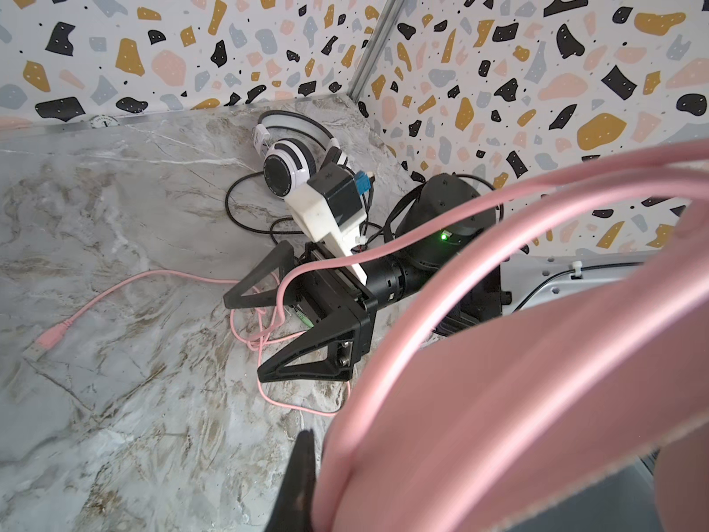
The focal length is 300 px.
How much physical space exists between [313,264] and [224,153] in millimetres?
403

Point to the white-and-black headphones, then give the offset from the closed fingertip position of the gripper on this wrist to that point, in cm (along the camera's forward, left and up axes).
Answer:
[291,161], offset (40.1, 9.7, 21.4)

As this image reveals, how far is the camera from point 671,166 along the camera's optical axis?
0.08 metres

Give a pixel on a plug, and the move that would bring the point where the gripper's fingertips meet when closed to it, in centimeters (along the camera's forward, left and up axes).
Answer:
(47, 340), offset (20.9, 33.4, -2.2)

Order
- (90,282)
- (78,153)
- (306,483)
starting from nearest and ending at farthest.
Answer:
1. (306,483)
2. (90,282)
3. (78,153)

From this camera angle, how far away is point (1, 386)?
274 millimetres

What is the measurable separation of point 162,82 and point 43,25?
16.1cm

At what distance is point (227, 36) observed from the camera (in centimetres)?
52.8

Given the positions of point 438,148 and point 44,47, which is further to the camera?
point 438,148

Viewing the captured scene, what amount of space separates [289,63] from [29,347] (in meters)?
0.65

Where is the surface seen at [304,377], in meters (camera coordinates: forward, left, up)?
(0.239, 0.042, -0.086)

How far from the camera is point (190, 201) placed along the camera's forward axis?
1.539 ft

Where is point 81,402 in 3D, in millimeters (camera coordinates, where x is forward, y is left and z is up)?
(299, 303, -141)

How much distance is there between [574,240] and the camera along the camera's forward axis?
0.69 metres

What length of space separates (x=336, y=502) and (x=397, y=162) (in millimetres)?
801

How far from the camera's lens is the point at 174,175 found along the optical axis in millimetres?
477

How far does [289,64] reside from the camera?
0.67 meters

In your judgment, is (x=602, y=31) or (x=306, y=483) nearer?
(x=306, y=483)

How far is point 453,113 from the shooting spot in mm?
748
